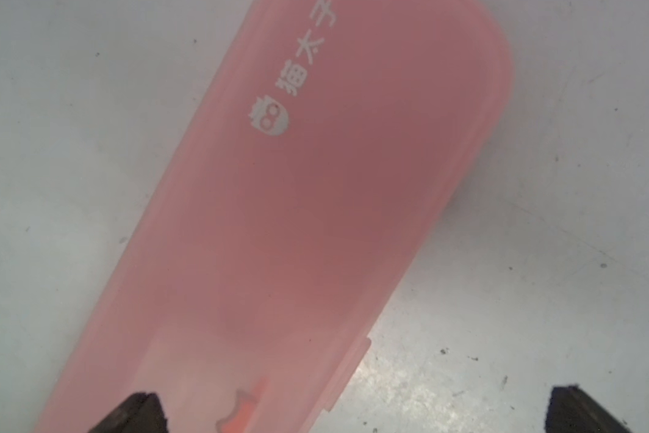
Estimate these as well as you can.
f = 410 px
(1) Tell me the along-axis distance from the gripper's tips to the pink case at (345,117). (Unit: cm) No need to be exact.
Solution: 6
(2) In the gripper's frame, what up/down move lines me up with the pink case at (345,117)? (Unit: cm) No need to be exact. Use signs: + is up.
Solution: 5
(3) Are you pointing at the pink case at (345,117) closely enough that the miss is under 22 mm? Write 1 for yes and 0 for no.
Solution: 0
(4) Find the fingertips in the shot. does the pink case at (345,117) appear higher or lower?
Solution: higher
